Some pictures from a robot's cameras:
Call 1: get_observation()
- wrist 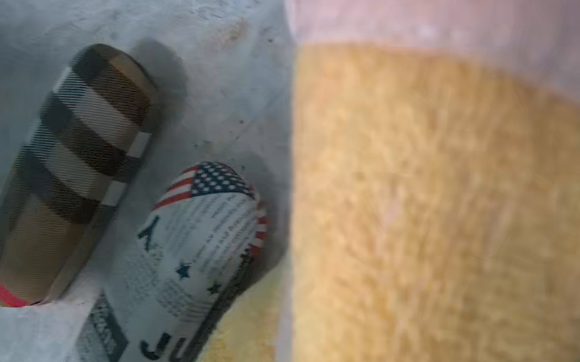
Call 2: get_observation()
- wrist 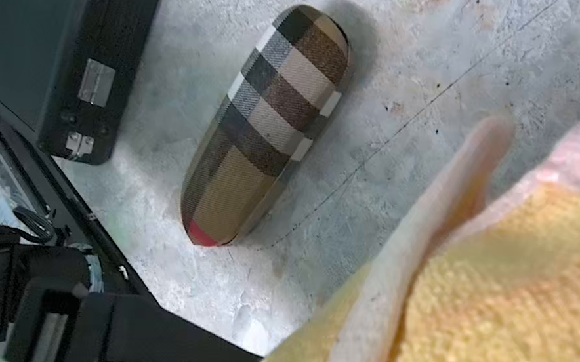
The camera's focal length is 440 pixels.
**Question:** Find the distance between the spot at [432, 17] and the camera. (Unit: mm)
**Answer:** ~264mm.

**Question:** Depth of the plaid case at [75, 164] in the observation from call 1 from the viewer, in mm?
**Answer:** ~256mm.

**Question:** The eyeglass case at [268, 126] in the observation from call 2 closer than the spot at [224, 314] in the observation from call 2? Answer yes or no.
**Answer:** Yes.

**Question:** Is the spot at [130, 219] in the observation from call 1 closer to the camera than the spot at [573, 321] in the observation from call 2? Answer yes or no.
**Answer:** No.

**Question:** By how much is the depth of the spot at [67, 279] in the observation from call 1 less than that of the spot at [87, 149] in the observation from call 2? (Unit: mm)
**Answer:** 145mm.

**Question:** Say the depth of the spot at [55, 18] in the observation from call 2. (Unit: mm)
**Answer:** ~410mm.

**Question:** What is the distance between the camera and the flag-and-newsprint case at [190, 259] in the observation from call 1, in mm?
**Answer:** ~205mm.

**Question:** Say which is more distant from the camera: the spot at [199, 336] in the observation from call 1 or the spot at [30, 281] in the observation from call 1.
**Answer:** The spot at [30, 281] in the observation from call 1.

